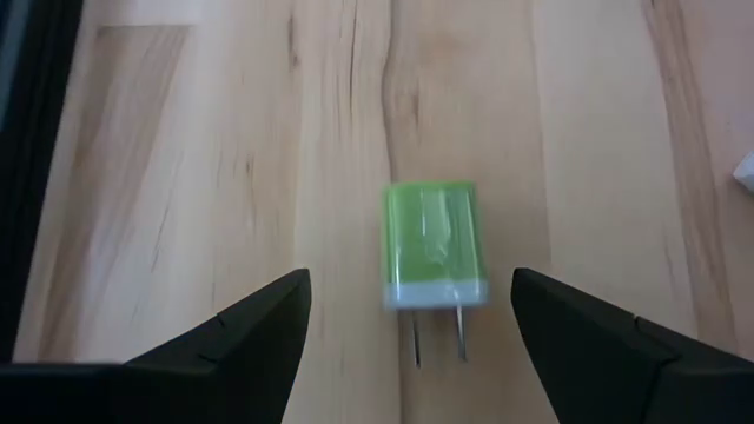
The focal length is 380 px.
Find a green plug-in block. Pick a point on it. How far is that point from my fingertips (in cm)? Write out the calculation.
Where the fingertips would meet: at (416, 282), depth ≈ 11.0 cm
Green plug-in block: at (432, 265), depth ≈ 10.0 cm
Ahead = object depth - fingertip depth = 10.0 - 11.0 = -1.0 cm
Right of the fingertips ≈ 0.4 cm
Down from the fingertips ≈ -0.6 cm
Distance = √(ahead² + right² + down²) = √((-1.0)² + 0.4² + (-0.6)²) = 1.2 cm
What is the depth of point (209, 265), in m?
0.134
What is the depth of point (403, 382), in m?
0.122
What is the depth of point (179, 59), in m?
0.152
